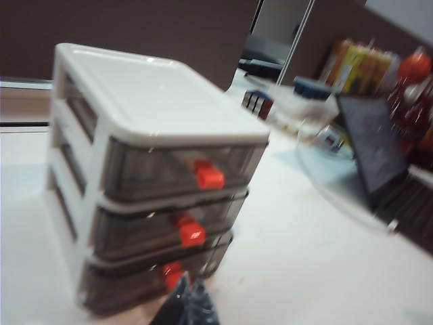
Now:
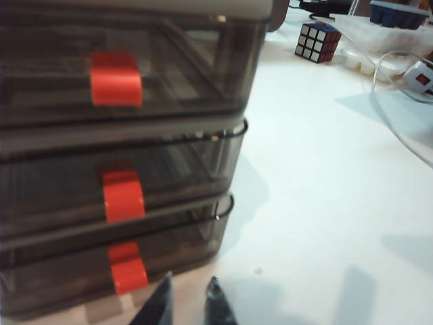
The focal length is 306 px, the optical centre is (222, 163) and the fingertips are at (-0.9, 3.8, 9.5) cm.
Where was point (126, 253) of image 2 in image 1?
[174, 268]
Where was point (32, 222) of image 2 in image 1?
[134, 249]
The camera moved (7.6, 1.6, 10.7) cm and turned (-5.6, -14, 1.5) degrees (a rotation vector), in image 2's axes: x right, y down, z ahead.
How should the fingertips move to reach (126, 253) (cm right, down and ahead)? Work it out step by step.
Match in image 1: (174, 268)
Lens distortion: small
Without the rotation = (174, 268) rotated by (5.6, 14, -1.5) degrees = (252, 235)
Disparity in x = 252 - 126 = 126 px
Pixels from centre = 252 - 222 = 30 px
Depth = (focal length · move right - pixels from centre · move ahead) / disparity = (306 · 7.6 - 30 · 10.7) / 126 = (2325.6 - 321) / 126 = 2004.6 / 126 = 15.9 cm
Right of the camera = (x - centre x) · depth / focal length = (126 - 222) · 15.9 / 306 = -5.0 cm
Down from the camera = (y - centre y) · depth / focal length = (253 - 163) · 15.9 / 306 = 4.7 cm
Offset = (right, down, depth) - fingertips = (-5.0, 4.7, 15.9) - (-0.9, 3.8, 9.5) = (-4.1, 0.9, 6.4) cm
Between the fingers? no
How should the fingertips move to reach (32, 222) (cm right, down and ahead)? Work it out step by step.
Match in image 1: (134, 249)
Lens distortion: small
Without the rotation = (134, 249) rotated by (5.6, 14, -1.5) degrees = (214, 216)
Disparity in x = 214 - 32 = 182 px
Pixels from centre = 214 - 222 = -8 px
Depth = (focal length · move right - pixels from centre · move ahead) / disparity = (306 · 7.6 - (-8) · 10.7) / 182 = (2325.6 - (-85.6)) / 182 = 2411.2 / 182 = 13.2 cm
Right of the camera = (x - centre x) · depth / focal length = (32 - 222) · 13.2 / 306 = -8.2 cm
Down from the camera = (y - centre y) · depth / focal length = (222 - 163) · 13.2 / 306 = 2.5 cm
Offset = (right, down, depth) - fingertips = (-8.2, 2.5, 13.2) - (-0.9, 3.8, 9.5) = (-7.3, -1.3, 3.7) cm
Between the fingers? no
